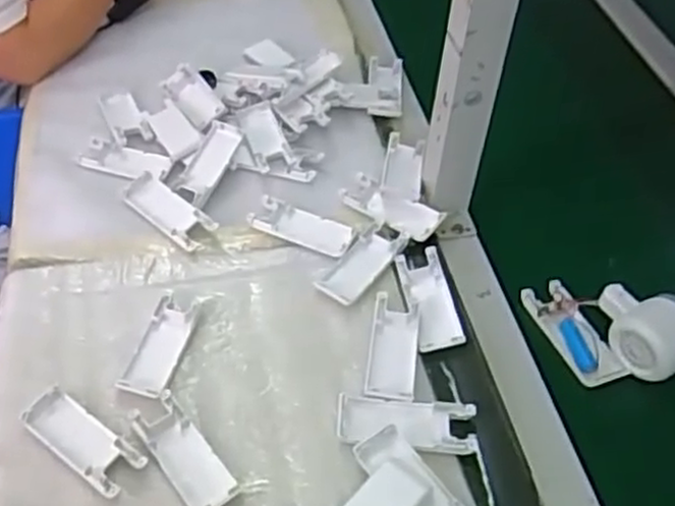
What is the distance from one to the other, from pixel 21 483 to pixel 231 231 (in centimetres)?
29.3

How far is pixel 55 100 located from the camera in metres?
0.844

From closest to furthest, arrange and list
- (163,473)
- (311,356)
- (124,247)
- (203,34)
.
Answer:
(163,473)
(311,356)
(124,247)
(203,34)

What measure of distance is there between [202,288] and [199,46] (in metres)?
0.370

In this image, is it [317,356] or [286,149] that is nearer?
[317,356]

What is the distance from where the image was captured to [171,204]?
2.407ft

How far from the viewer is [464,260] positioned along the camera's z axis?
742 millimetres

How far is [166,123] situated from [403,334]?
13.93 inches

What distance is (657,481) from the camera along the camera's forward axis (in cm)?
87.8

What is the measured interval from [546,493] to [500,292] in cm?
18.4

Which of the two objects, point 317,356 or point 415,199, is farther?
point 415,199

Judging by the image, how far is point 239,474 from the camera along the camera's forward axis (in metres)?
0.575

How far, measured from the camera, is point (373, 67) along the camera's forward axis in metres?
0.900

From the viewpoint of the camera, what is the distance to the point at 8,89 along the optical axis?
0.958 m

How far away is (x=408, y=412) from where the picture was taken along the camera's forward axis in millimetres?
610

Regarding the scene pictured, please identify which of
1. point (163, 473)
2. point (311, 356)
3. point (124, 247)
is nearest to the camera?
point (163, 473)

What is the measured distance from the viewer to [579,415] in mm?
885

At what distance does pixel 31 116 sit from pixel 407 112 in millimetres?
428

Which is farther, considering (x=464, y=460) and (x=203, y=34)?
(x=203, y=34)

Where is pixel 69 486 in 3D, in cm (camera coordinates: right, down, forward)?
(-20.1, 17.5, 55.8)

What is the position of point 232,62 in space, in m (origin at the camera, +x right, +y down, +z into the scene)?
(-0.126, -0.229, 0.895)

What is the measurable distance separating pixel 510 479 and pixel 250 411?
20.3 cm

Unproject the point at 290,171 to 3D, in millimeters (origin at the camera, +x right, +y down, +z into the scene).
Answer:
(-49, -85, 785)
